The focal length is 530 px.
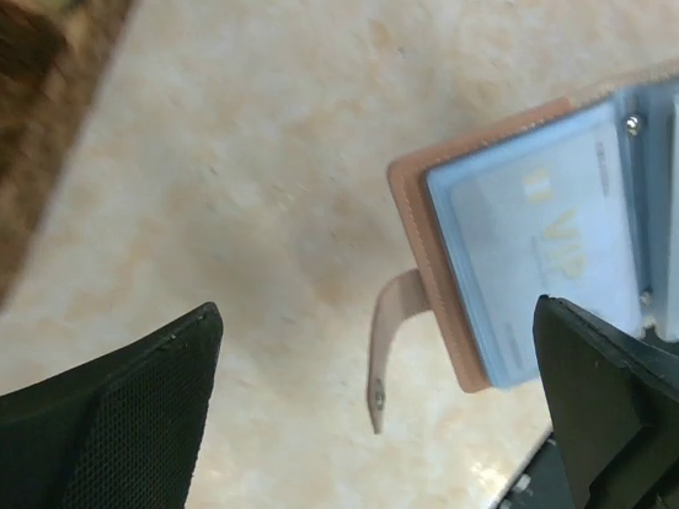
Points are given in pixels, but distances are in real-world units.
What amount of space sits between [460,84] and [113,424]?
1.042 feet

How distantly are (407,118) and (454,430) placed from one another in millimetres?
195

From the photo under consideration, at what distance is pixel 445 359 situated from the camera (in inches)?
12.77

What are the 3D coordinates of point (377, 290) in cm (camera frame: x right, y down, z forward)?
(2.2, 2.1, 31.1)

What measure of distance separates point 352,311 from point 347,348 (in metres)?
0.021

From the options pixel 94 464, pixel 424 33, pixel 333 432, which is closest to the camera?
pixel 94 464

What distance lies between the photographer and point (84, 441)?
0.081 meters

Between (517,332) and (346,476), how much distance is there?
16.1 centimetres

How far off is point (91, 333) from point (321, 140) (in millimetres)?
153

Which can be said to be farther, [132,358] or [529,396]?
[529,396]

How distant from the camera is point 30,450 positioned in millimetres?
69

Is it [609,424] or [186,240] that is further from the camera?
[186,240]

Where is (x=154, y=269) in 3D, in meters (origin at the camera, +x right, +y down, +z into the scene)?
(-0.089, 0.007, 0.265)

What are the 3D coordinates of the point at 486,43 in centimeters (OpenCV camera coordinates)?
(10.3, -14.8, 36.0)

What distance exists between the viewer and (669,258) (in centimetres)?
16.3

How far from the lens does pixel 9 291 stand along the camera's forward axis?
23.8 cm

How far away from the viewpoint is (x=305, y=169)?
0.983 feet

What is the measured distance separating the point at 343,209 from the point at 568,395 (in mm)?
202

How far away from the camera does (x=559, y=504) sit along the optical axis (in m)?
0.348

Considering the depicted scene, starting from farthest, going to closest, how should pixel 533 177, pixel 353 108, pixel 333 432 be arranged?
1. pixel 353 108
2. pixel 333 432
3. pixel 533 177

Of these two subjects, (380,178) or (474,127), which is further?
(474,127)

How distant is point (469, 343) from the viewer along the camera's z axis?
18.0cm

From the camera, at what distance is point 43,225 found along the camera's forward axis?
0.816 ft
